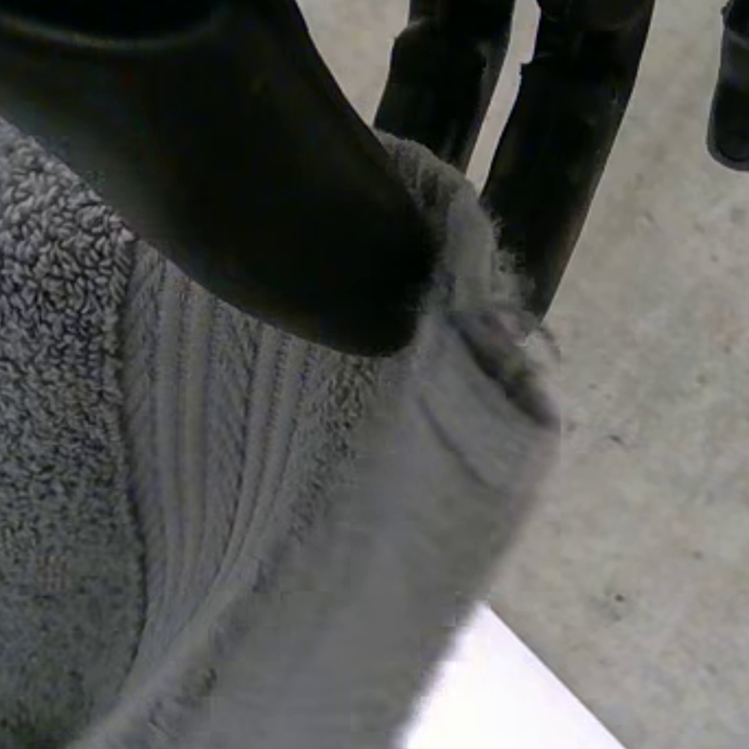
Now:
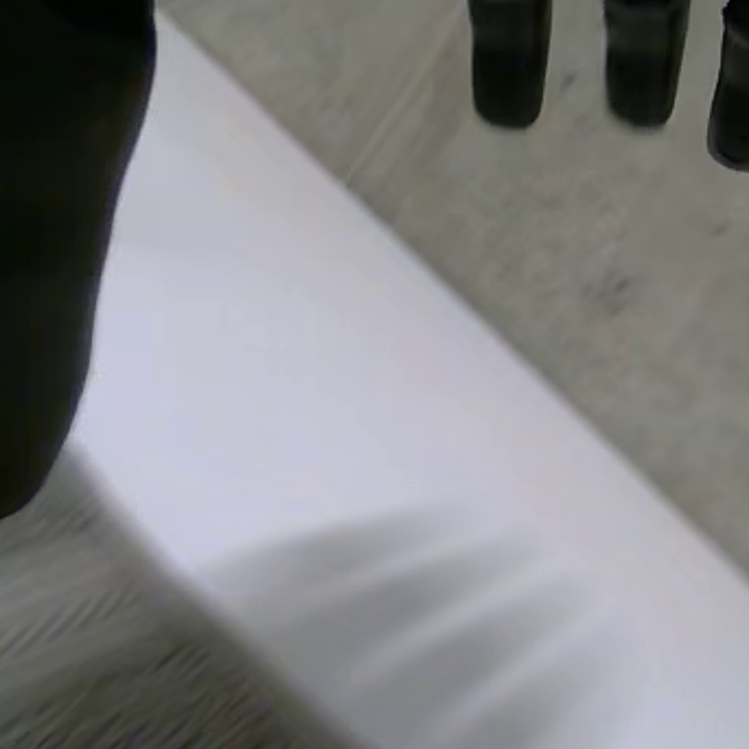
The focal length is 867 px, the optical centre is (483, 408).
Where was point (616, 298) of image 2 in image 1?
[615, 609]
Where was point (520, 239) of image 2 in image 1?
[534, 555]
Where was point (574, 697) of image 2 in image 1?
out of view
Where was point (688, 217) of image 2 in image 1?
[670, 544]
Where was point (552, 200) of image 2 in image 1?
[560, 524]
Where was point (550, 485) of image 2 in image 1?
out of view
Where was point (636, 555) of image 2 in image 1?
out of view
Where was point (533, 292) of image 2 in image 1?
[546, 600]
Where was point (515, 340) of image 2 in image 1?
[533, 641]
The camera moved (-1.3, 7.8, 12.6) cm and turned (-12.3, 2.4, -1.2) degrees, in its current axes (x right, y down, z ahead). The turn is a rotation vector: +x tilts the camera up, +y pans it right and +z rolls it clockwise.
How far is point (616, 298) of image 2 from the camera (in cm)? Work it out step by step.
Same point in image 1: (615, 609)
Lens distortion: small
Without the rotation = (615, 609) rotated by (12.3, -2.4, 1.2) degrees = (573, 421)
Disparity in y = 421 - 298 = 123 px
Pixels from centre = 421 - 408 = 13 px
Depth = (focal length * move down - pixels from centre * move ahead) / disparity = (867 * 7.8 - 13 * 12.6) / 123 = (6762.6 - 163.8) / 123 = 6598.8 / 123 = 53.6 cm
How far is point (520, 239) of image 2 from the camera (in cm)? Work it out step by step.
Same point in image 1: (534, 555)
Lens distortion: small
Without the rotation = (534, 555) rotated by (12.3, -2.4, 1.2) degrees = (496, 368)
Disparity in y = 368 - 239 = 129 px
Pixels from centre = 368 - 408 = -40 px
Depth = (focal length * move down - pixels from centre * move ahead) / disparity = (867 * 7.8 - (-40) * 12.6) / 129 = (6762.6 - (-504)) / 129 = 7266.6 / 129 = 56.3 cm
